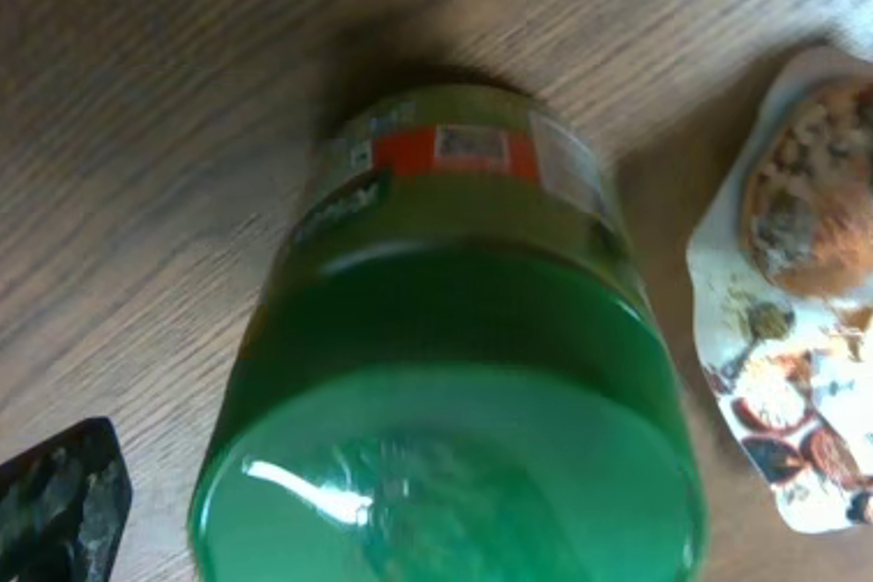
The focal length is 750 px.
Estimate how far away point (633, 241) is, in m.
0.174
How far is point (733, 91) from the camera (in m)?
0.157
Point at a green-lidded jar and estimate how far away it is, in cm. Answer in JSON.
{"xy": [451, 460], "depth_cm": 8.5}
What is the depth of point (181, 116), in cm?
15.3
